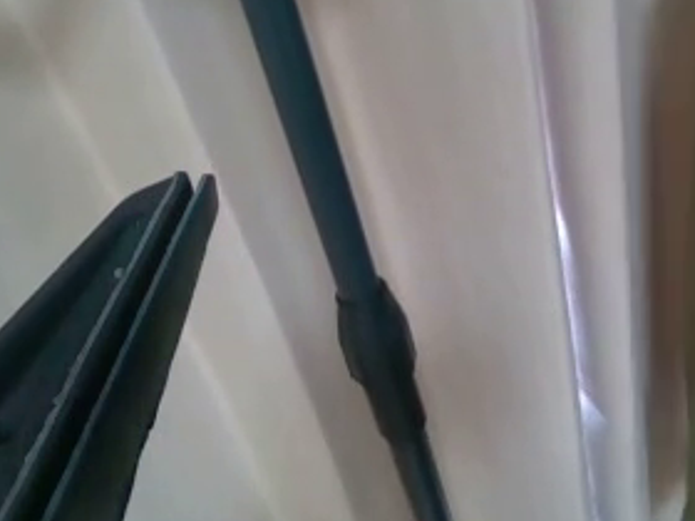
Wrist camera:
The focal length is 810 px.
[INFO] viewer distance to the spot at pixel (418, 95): 0.495 m
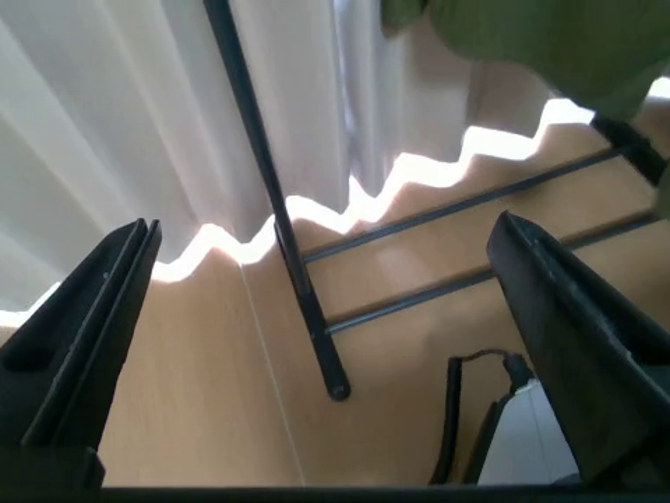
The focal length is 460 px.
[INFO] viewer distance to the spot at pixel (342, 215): 0.945 m
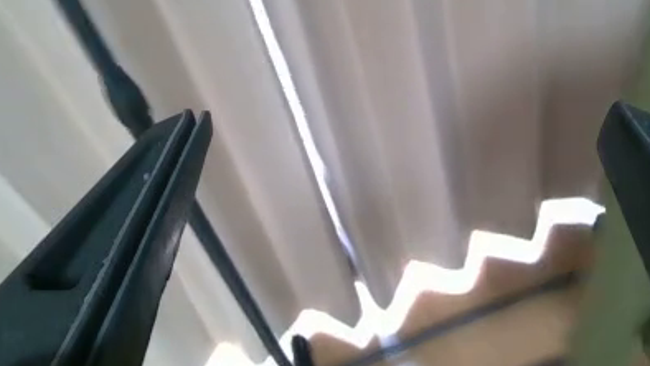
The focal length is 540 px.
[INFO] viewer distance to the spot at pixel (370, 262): 1.019 m
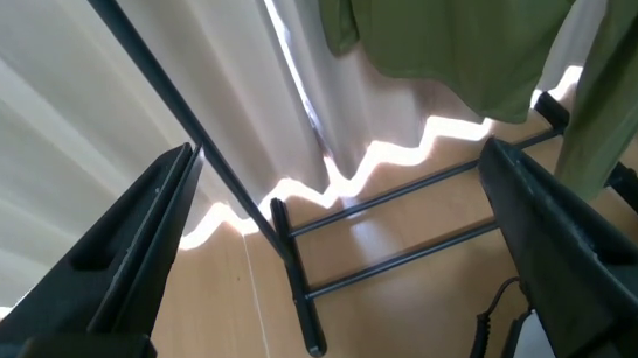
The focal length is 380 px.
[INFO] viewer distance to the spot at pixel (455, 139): 0.970 m
